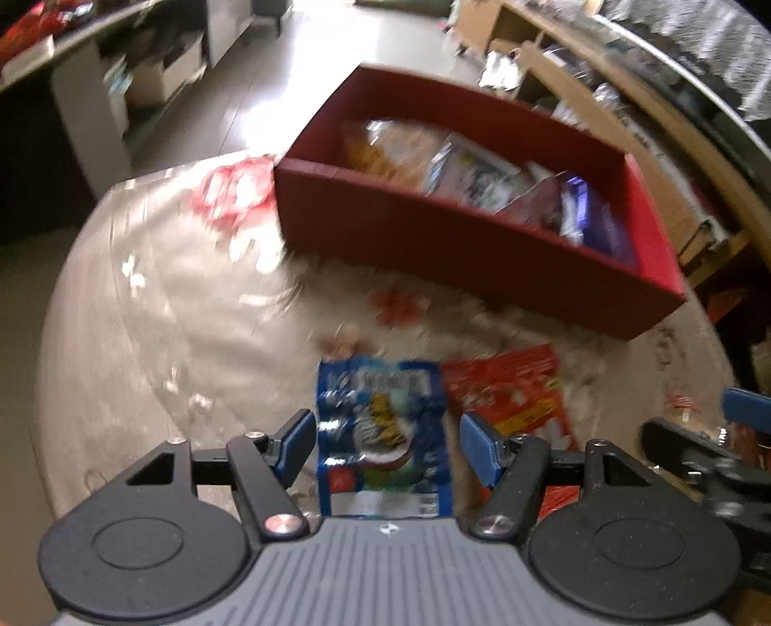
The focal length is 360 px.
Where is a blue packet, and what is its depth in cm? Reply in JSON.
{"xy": [384, 459], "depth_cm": 13.1}
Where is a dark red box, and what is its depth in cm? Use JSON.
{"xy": [352, 216], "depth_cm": 19.2}
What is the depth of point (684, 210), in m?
0.32
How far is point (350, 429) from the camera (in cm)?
13.5
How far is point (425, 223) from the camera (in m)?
0.19
